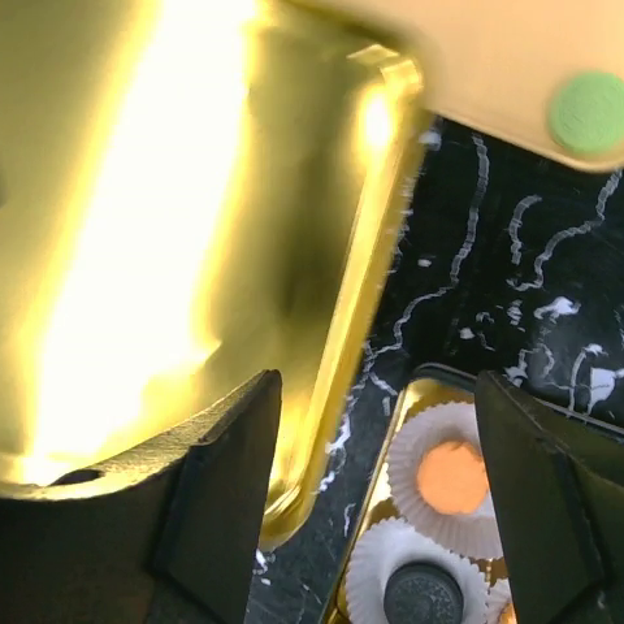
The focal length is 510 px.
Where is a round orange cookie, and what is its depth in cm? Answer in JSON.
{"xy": [453, 486], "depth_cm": 28.1}
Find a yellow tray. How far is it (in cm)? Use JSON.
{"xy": [499, 55], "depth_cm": 29.2}
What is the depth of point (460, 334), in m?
0.301
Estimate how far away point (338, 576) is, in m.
0.316
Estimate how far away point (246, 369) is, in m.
0.183
